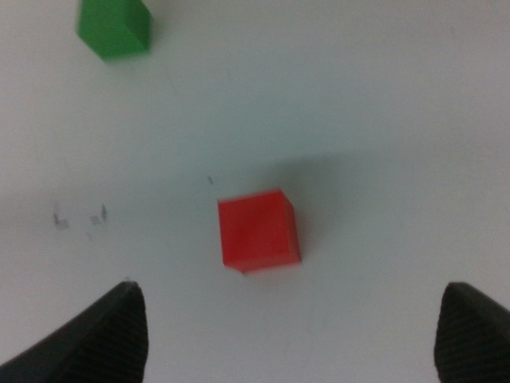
Prompt: After rotating the photo 90 degrees counterclockwise, is the red cube at 258,232 lower or higher than the green cube at 114,22?
Response: Higher.

Prompt: If a strip of tape covers one side edge of the picture far enough to hide the red cube at 258,232 but not the green cube at 114,22, which edge is it on: left or right?
Response: Right.

Prompt: If a horizontal line swept up the image from its bottom edge, which would it touch first, the green cube at 114,22 or the red cube at 258,232?
Response: The red cube.

